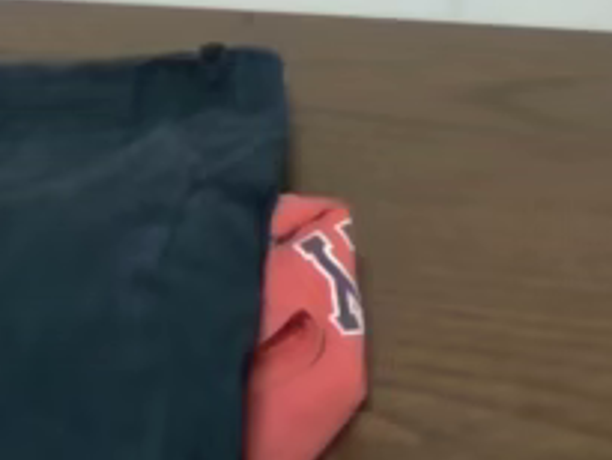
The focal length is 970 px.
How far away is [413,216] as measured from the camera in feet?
1.412

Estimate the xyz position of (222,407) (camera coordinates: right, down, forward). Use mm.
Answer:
(-22, 49, 283)

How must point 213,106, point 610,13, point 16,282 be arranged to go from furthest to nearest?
1. point 610,13
2. point 213,106
3. point 16,282

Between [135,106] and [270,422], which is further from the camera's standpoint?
[135,106]

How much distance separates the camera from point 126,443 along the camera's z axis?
0.277 meters

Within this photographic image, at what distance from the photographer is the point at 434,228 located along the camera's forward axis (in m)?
0.423

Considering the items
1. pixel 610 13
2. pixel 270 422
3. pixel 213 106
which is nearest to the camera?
pixel 270 422

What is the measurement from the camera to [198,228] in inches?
13.01

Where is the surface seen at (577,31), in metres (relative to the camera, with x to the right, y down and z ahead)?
(0.170, -0.125, 0.587)

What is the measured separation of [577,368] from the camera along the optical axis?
1.124ft

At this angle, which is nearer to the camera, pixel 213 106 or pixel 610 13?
pixel 213 106

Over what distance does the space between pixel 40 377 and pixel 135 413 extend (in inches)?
1.31

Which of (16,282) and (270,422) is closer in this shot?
(270,422)

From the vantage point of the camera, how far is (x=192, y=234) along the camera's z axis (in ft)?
1.072

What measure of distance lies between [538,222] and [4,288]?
217 millimetres

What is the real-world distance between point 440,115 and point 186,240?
0.722 ft

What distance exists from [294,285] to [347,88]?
0.733 feet

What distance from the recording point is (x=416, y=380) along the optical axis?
0.346m

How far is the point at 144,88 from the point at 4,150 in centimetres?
7.6

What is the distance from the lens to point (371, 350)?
36.0 centimetres

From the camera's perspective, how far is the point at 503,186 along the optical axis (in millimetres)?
446

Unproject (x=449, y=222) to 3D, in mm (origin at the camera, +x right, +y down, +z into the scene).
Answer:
(64, -3, 426)

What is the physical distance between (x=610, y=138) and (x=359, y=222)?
0.144m
